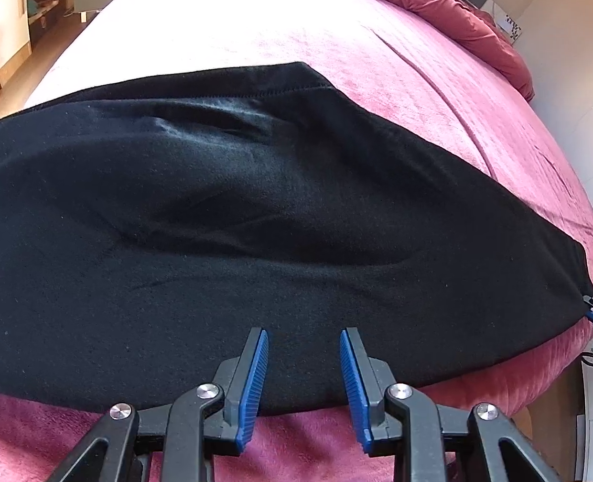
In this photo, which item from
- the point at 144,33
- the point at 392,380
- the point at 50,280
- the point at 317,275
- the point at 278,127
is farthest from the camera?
the point at 144,33

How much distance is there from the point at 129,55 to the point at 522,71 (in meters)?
1.639

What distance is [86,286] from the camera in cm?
11.3

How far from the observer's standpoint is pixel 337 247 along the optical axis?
175mm

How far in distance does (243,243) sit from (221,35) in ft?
0.888

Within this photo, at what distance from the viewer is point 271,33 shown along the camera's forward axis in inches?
11.84

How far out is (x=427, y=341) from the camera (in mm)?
166

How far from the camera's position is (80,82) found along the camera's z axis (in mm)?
188

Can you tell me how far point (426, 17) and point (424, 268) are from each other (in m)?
1.164

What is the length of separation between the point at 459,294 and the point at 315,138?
0.159 m

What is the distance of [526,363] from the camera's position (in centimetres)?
21.1

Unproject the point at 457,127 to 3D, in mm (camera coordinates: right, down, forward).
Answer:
(218, -158, 337)

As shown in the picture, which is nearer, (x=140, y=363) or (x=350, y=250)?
(x=140, y=363)

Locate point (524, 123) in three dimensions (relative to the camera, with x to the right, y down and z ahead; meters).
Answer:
(0.676, -0.364, 0.630)

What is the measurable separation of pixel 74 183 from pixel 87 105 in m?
0.077

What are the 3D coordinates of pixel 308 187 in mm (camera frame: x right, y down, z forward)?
(7, -34, 183)

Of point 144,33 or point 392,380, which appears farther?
point 144,33

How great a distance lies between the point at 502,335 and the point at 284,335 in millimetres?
188

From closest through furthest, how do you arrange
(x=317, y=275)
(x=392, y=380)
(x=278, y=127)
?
(x=392, y=380)
(x=317, y=275)
(x=278, y=127)

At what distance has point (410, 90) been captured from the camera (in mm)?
341

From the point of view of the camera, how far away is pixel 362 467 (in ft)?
0.421

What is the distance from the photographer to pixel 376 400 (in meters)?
0.070

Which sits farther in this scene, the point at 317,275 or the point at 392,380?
the point at 317,275
